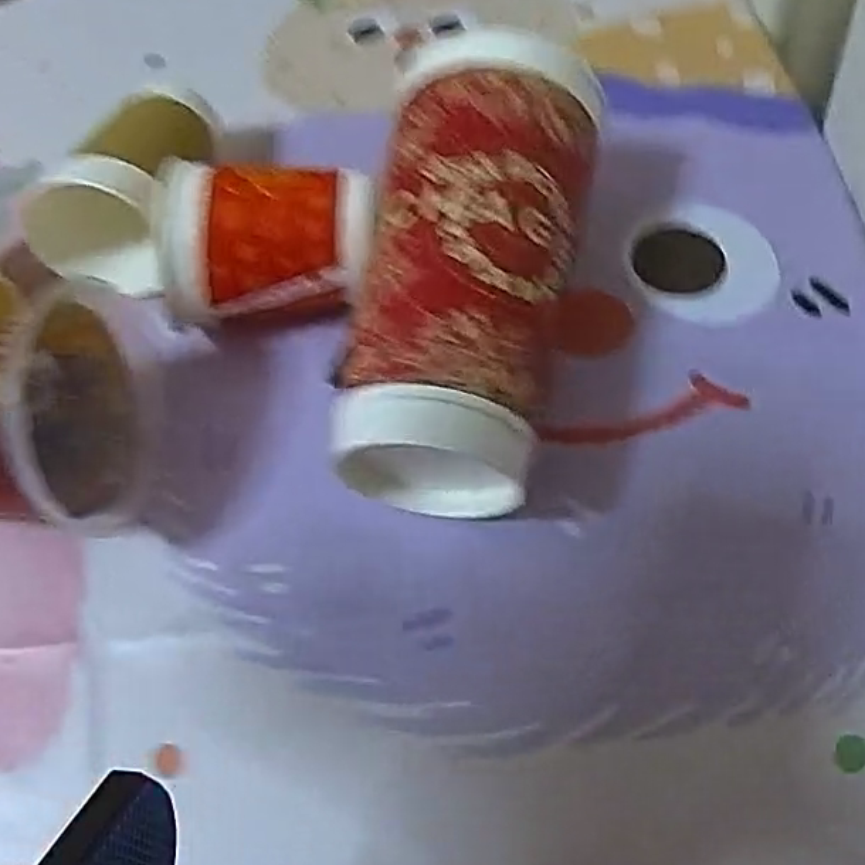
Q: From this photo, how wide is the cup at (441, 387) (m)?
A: About 0.07m across.
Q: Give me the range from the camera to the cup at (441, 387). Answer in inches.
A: The camera is 11in from the cup at (441, 387).
